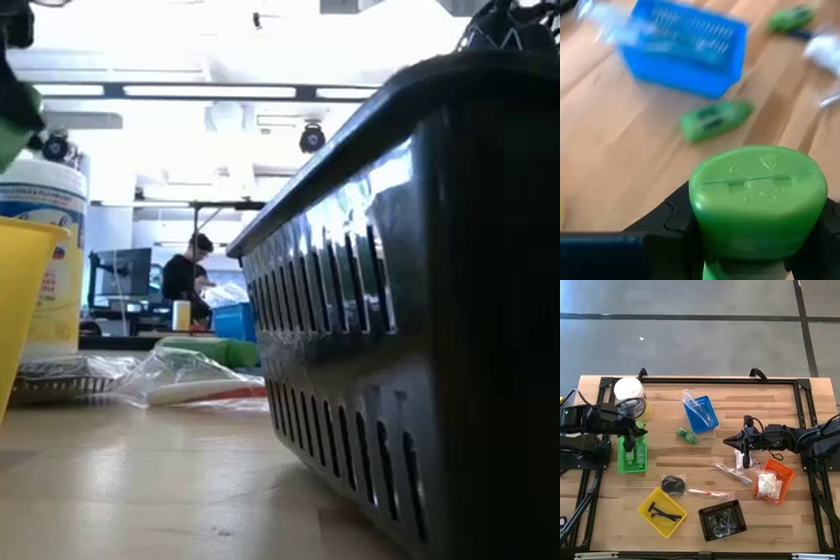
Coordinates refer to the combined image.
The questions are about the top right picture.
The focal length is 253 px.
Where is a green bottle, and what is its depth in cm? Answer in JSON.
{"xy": [757, 204], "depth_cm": 6.4}
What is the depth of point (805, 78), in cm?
42.9
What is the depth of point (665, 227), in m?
0.061
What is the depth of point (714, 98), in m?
0.363
